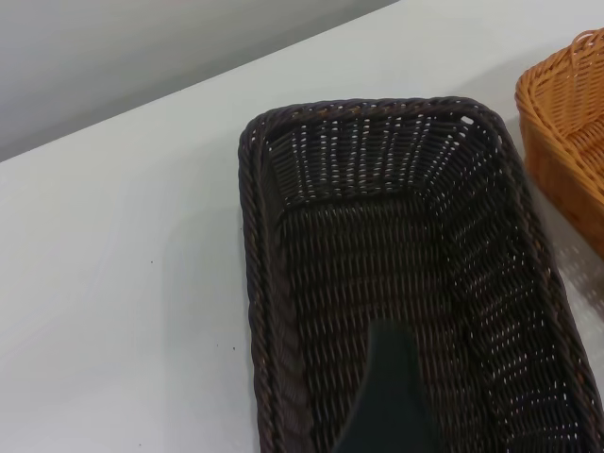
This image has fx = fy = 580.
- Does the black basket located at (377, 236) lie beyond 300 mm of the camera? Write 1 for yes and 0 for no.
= 1
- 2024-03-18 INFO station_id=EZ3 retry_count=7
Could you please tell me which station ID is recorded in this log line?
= The station ID recorded in the log line is EZ3.
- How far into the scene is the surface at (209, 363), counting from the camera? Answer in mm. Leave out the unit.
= 458
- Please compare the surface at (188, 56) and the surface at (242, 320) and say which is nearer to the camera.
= surface at (242, 320)
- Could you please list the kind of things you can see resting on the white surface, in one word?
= Baskets
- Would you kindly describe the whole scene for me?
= A dark, rectangular woven basket sits on a white surface, and it looks empty apart from a blurry dark shape in front of it at the bottom of the picture. Part of a lighter orange-brown woven basket shows at the right edge. A pale grey area lies beyond the white surface at the upper left.
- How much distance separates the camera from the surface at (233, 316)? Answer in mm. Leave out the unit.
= 476
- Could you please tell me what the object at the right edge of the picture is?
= It is a light orange-brown woven basket, only partly in view.
